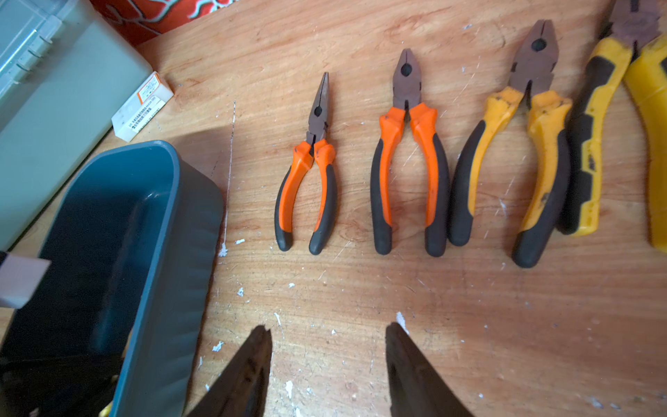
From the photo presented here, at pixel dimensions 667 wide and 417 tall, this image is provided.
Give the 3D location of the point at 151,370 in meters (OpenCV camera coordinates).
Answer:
(-0.119, 0.106, 0.158)

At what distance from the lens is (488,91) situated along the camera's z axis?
187 millimetres

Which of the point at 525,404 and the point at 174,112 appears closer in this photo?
the point at 525,404

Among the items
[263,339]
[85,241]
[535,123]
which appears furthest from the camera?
[85,241]

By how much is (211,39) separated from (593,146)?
1.485 ft

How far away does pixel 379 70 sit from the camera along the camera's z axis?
230 millimetres

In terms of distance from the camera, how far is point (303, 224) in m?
0.207

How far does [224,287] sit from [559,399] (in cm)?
23.6

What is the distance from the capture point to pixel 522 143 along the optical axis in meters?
0.167

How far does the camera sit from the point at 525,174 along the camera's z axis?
161 mm

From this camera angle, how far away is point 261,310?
0.195 meters

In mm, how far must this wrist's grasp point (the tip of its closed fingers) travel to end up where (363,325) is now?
81

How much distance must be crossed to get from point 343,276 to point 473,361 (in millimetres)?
93

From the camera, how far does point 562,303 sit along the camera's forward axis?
0.441 ft

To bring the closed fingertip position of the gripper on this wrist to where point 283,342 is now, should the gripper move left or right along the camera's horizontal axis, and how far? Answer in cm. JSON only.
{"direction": "left", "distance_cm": 3.4}

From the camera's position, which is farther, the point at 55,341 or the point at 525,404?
the point at 55,341

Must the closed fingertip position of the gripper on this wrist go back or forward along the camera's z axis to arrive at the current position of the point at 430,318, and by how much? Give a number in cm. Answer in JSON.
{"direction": "forward", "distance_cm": 5.9}

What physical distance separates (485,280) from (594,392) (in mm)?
65

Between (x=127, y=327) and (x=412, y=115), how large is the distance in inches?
13.09

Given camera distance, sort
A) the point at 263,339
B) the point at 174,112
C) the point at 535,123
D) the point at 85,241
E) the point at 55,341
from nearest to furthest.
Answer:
the point at 263,339 < the point at 535,123 < the point at 55,341 < the point at 85,241 < the point at 174,112

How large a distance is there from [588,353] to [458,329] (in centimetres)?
6.1

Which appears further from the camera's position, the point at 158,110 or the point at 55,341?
the point at 158,110

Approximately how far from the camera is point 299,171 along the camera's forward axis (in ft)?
0.688

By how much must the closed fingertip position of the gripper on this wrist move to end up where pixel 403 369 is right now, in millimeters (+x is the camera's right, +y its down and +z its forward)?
(25, 0, -18)

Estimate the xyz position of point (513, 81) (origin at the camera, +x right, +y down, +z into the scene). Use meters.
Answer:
(0.133, -0.081, 0.166)

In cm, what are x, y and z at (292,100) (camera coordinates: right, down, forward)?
(-3.8, -10.6, 25.8)

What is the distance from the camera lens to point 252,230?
224 millimetres
